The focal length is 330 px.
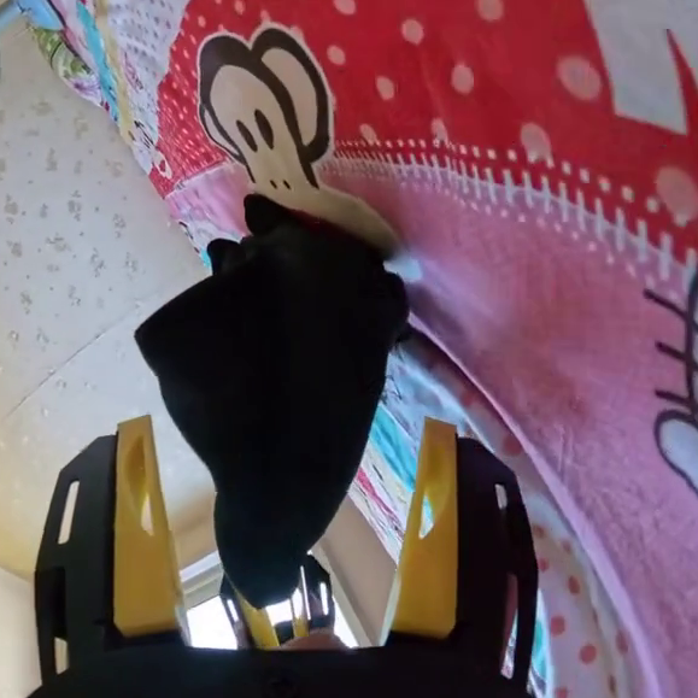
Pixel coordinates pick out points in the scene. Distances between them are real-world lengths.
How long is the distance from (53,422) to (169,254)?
37.71 inches

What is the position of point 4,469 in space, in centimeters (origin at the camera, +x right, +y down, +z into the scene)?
(-173.5, 51.9, 101.6)

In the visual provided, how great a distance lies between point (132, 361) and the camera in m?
1.241

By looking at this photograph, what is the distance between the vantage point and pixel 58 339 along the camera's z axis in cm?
102.8

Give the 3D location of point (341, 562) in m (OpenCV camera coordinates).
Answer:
(0.001, 1.016, 1.407)

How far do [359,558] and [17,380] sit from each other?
1.791 m

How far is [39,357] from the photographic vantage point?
3.281 ft

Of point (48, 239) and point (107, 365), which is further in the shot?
point (107, 365)

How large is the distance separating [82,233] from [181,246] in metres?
0.383

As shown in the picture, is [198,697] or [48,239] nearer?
[198,697]

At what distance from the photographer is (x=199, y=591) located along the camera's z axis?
159.9cm

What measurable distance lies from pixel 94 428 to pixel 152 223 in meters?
0.987

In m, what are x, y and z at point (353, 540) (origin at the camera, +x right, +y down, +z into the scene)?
(0.054, 0.918, 1.461)

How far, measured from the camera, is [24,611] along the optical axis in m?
1.088

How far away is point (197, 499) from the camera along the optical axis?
1.744 m

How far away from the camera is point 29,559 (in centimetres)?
123.6

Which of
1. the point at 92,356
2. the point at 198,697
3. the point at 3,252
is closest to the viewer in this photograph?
the point at 198,697

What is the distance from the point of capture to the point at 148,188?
102.0 cm

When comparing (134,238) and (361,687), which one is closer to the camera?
(361,687)

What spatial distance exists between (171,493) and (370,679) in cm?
203.9

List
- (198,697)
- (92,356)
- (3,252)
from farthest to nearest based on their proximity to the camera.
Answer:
(92,356) → (3,252) → (198,697)

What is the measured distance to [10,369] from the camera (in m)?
0.934

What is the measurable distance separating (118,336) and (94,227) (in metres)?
0.461
